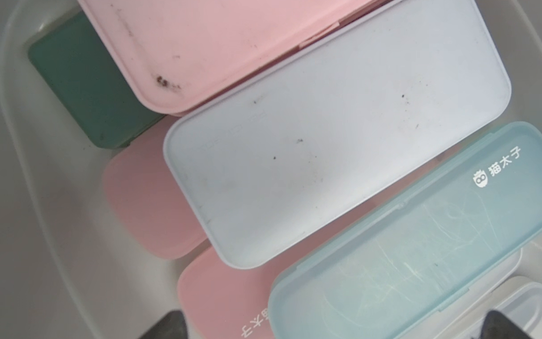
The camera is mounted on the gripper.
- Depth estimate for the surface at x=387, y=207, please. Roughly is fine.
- approx. 18 cm
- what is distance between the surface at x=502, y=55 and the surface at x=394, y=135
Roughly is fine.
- approx. 10 cm
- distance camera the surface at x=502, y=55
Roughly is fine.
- approx. 18 cm
